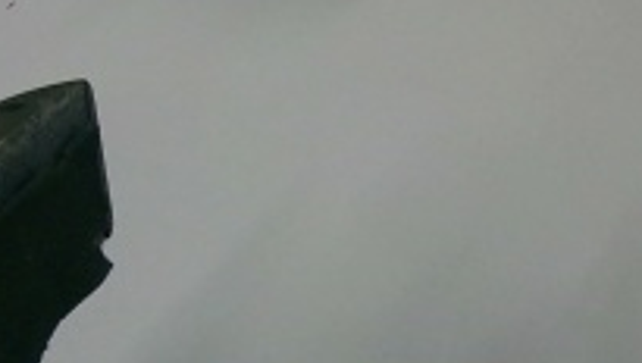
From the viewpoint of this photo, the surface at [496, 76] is 8.1 inches away.
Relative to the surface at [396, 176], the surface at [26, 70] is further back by 2.8 inches.
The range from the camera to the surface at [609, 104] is 7.4 inches.
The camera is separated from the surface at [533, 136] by 7.3 inches.
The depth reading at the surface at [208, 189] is 7.8 inches.
